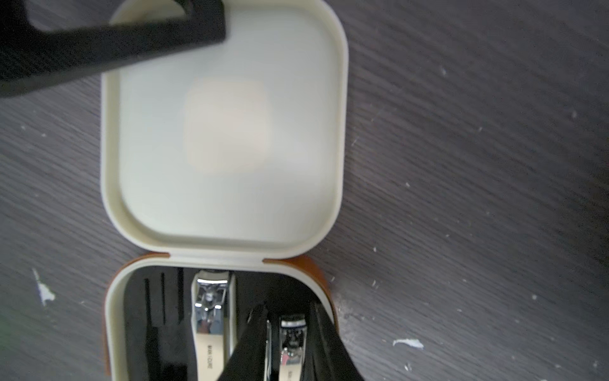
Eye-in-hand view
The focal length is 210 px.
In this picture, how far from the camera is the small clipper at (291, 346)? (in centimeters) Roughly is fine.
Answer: 7 cm from the camera.
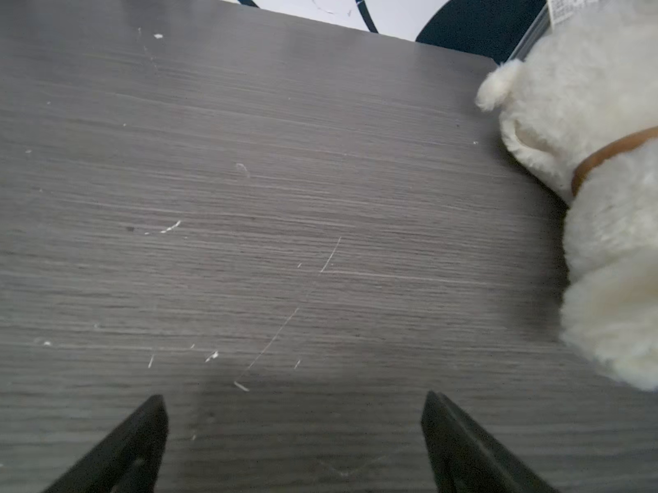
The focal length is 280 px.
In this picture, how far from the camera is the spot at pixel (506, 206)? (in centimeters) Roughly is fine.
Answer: 23 cm from the camera.
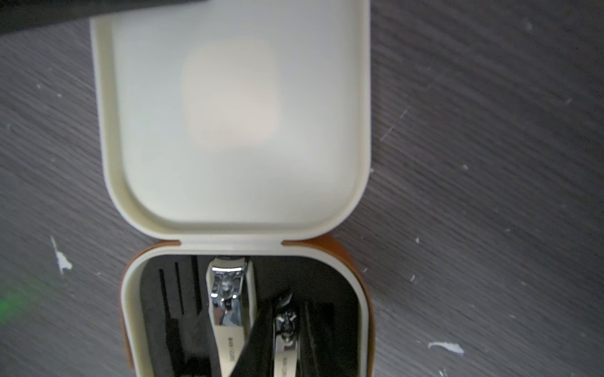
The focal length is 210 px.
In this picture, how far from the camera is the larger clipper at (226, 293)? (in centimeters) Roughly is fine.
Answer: 9 cm from the camera.
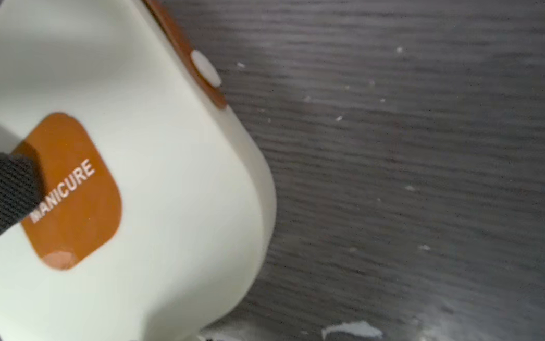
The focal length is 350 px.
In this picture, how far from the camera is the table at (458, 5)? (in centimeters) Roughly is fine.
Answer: 10 cm from the camera.
